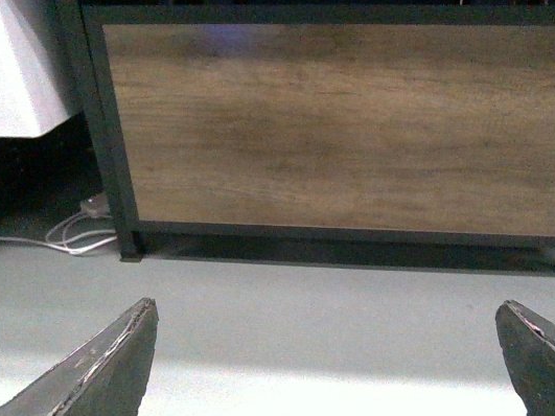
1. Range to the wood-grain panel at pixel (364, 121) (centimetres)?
about 73.7 cm
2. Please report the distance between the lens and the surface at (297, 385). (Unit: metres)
about 0.675 m
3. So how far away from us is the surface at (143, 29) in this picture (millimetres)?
about 702 mm
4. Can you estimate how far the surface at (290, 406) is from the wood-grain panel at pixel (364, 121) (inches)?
about 19.4 in
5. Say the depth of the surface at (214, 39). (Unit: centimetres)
about 69.6 cm
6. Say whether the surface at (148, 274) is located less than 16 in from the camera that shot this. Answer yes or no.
no
